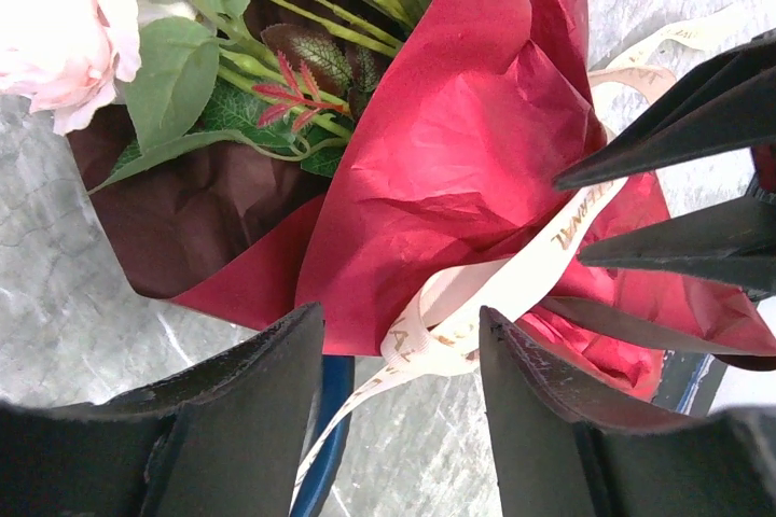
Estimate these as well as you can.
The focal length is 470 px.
Give the horizontal offset in the image from the fingertips to the pink rose. Answer: left 8.9 cm
What is the projected distance from the fingertips to the pink rose along the approach direction? Answer: about 3.5 cm
